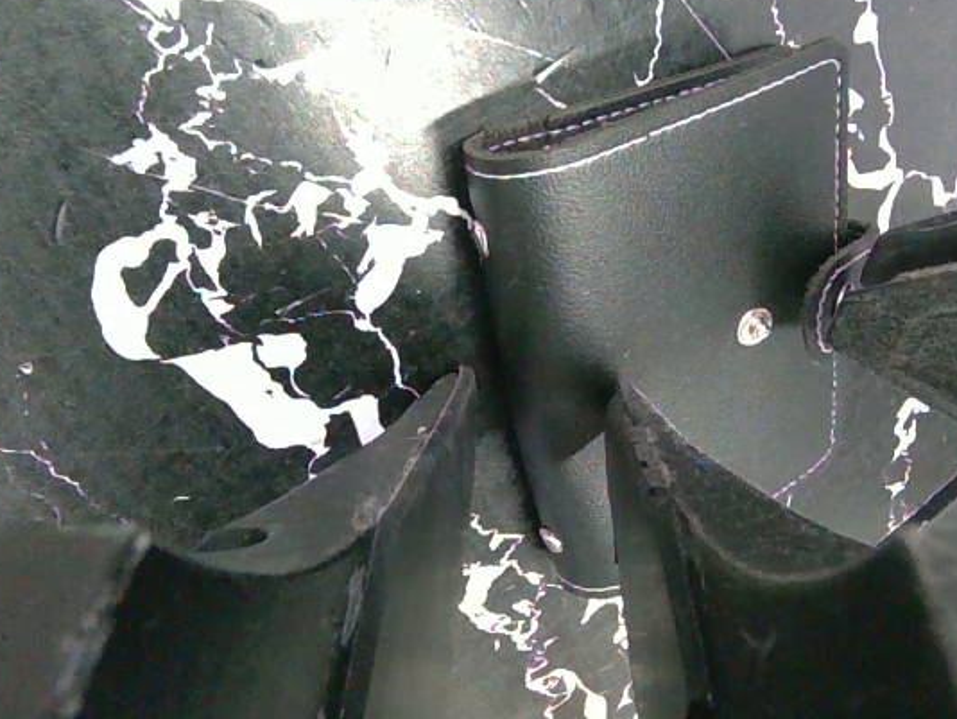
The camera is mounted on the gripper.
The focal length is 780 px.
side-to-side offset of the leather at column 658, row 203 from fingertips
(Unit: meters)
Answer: Right 0.021 m.
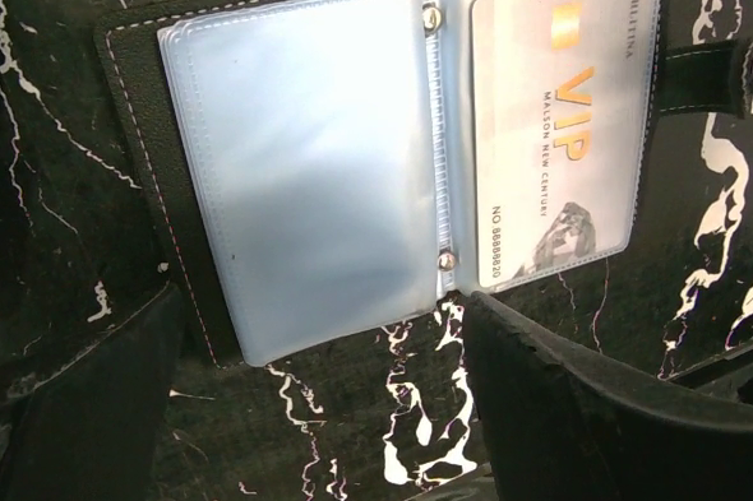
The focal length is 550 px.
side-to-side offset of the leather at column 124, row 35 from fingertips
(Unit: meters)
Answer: Left 0.044 m.
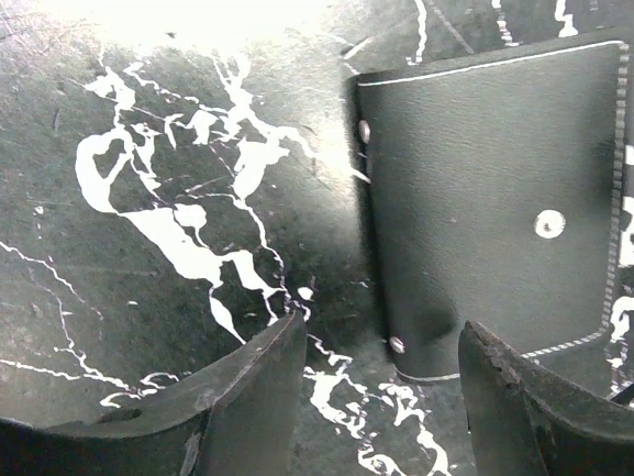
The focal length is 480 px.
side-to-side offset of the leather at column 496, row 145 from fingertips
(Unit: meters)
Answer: Right 0.034 m.
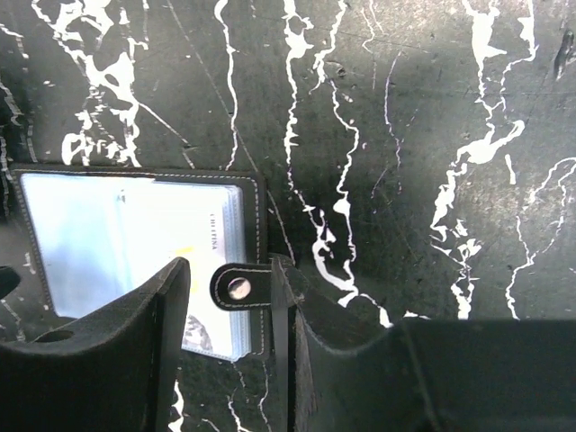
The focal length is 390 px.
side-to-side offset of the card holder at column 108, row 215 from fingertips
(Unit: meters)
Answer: Left 0.069 m.
